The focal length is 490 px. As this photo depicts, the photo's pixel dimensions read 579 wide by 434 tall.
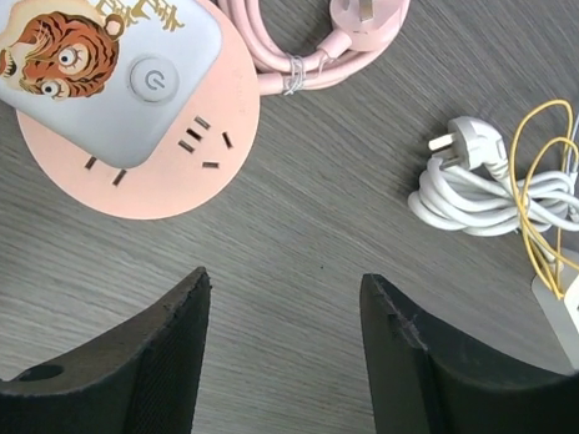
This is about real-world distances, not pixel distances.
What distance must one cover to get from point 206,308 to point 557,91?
0.35 m

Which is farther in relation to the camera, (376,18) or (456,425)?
(376,18)

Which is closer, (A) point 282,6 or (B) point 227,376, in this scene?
(A) point 282,6

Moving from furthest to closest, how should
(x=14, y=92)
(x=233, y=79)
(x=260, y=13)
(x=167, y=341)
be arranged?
(x=260, y=13) > (x=233, y=79) > (x=14, y=92) > (x=167, y=341)

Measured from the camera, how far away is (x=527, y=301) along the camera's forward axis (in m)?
0.42

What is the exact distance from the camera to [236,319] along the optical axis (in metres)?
0.28

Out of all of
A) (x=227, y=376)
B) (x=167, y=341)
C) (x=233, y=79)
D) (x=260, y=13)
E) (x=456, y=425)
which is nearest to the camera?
(x=456, y=425)

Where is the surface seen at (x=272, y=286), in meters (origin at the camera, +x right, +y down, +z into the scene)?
(-0.010, 0.041, 0.290)

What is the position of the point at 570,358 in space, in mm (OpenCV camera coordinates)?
(280, 141, 477)

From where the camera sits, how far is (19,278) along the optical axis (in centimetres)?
22.3

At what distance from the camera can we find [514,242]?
39.3 cm

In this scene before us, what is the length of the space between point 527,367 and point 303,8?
228 millimetres

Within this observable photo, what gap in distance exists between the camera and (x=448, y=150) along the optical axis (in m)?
0.32

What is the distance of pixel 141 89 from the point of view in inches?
5.69

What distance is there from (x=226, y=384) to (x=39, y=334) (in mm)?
109

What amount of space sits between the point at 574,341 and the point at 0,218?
462mm

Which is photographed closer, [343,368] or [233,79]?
[233,79]

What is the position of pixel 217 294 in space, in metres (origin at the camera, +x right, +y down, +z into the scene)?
(-0.040, 0.043, 0.274)

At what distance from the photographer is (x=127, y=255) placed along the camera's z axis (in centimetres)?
24.5

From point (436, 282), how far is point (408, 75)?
0.498 ft

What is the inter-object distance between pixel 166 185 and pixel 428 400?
163 mm

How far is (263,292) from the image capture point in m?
0.29

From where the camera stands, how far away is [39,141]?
7.38 inches
